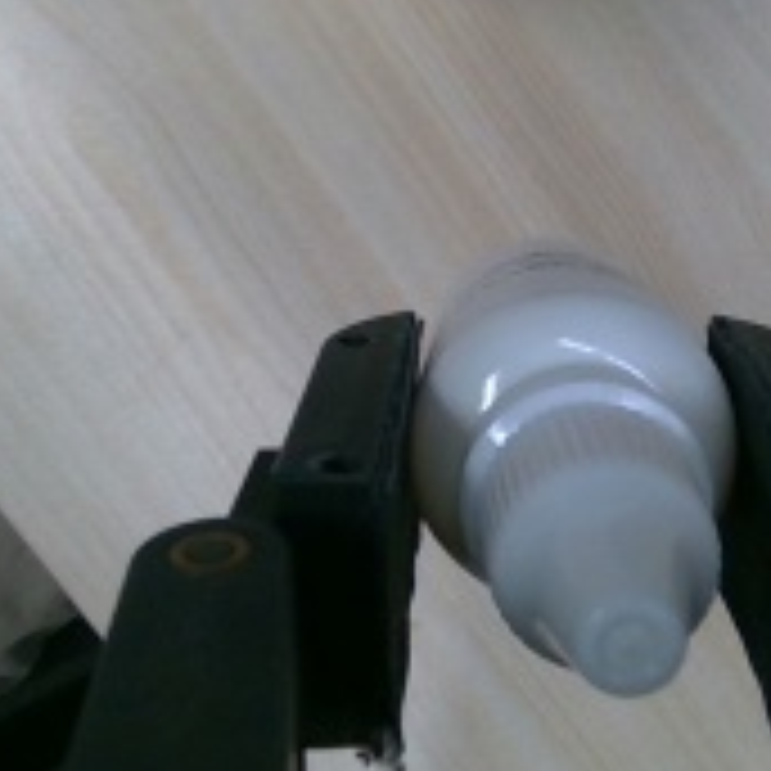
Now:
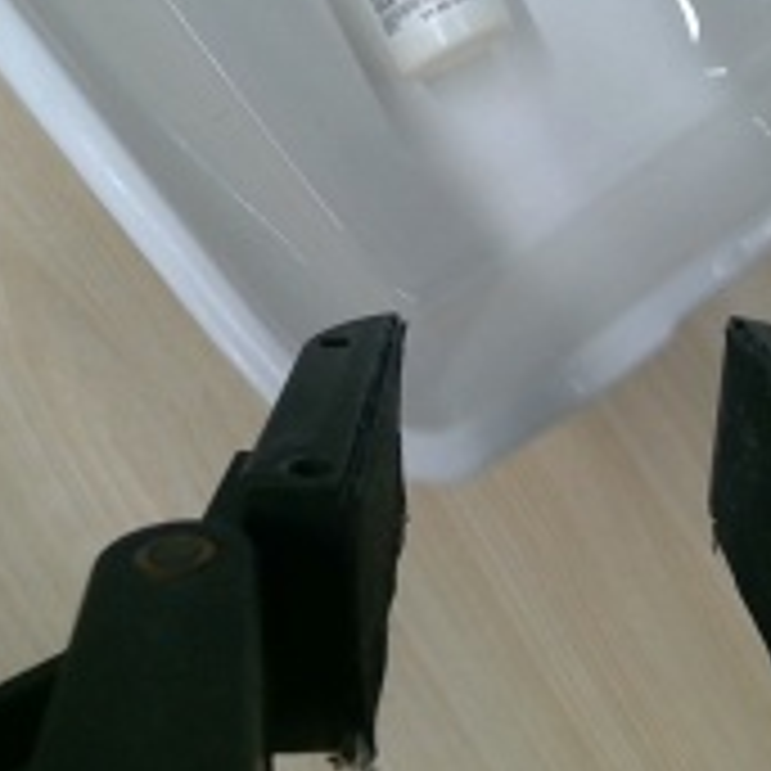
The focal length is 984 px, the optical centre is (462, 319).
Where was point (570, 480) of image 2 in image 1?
[642, 177]
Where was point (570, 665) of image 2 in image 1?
hidden
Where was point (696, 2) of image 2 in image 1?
out of view
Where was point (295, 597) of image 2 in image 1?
on the gripper
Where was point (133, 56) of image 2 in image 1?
out of view
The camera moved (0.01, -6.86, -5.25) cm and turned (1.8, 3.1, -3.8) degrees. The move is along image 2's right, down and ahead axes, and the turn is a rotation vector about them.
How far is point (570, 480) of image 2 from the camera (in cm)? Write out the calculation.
In image 1: (642, 177)
Lens distortion: small
Corrected for the turn = (642, 177) rotated by (-1.8, -3.1, 3.8) degrees = (595, 220)
Parallax in y = 220 - 480 = -260 px
Pixels from centre = 220 - 319 = -99 px
Depth = (focal length × move down - pixels from centre × move ahead) / parallax = (984 × (-6.86) - (-99) × (-5.25)) / (-260) = (-6750.24 - 519.75) / (-260) = -7269.99 / (-260) = 28.0 cm
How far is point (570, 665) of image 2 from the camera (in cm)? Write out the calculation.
In image 1: hidden, so can't triangulate
Depth ≈ 28.5 cm
